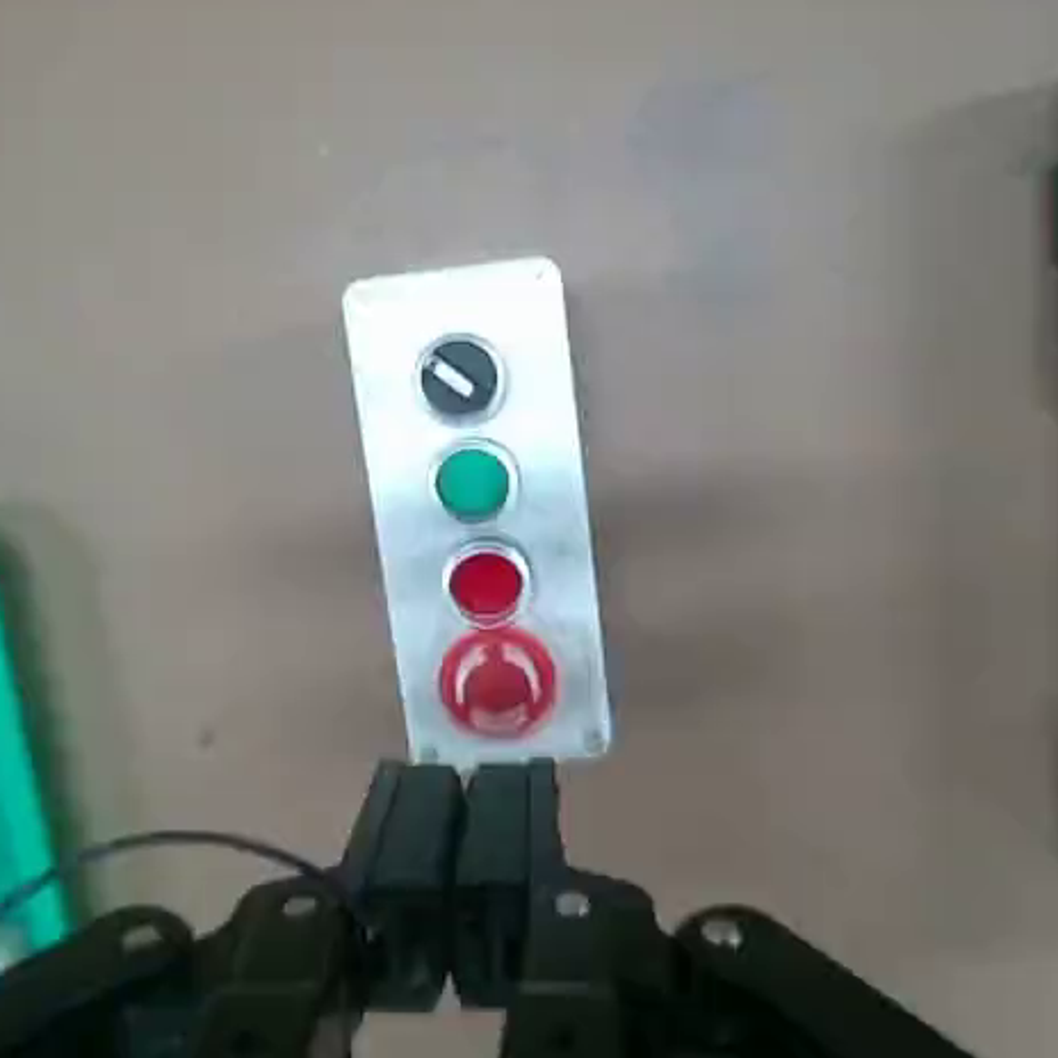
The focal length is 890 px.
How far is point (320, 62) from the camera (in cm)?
33.2
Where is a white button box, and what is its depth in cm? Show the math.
Pixel: (473, 509)
Edges: (376, 529), (587, 504)
Span in pixels = sqrt((587 - 376)^2 + (529 - 504)^2) = 212 px
Real span: about 7.0 cm
Depth = focal length * real span / span in pixels = 890 * 7.0 / 212 = 29.4 cm
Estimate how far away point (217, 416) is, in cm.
35.8
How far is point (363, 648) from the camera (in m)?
0.375
